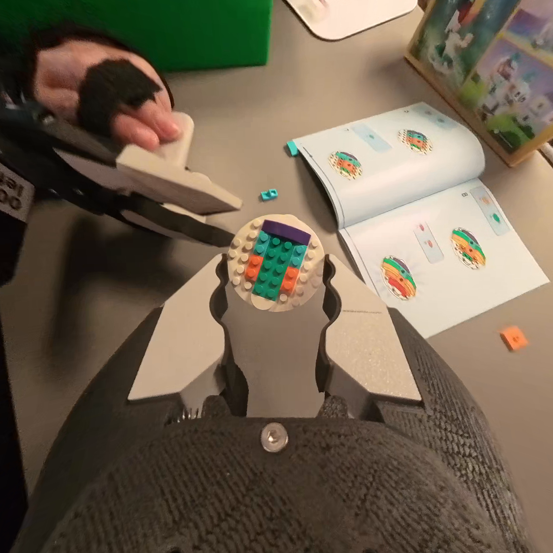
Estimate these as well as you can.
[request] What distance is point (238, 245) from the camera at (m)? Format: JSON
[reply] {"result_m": 0.148}
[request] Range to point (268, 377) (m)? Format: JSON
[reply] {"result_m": 0.200}
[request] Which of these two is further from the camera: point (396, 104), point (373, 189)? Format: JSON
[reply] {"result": "point (396, 104)"}
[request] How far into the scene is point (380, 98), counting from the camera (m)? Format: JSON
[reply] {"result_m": 0.280}
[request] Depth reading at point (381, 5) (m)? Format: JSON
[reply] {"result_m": 0.316}
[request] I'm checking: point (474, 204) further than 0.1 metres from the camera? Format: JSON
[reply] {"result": true}
